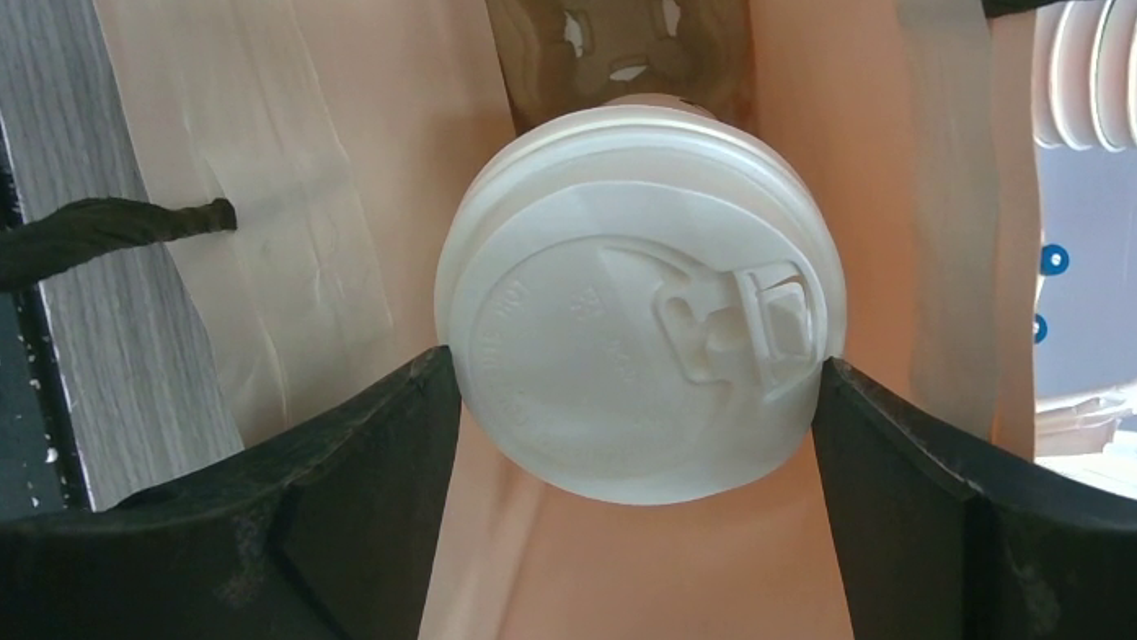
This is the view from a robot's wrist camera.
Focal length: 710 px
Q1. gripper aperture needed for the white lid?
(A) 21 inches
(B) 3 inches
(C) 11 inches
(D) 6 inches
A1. B

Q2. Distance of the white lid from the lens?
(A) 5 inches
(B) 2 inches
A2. A

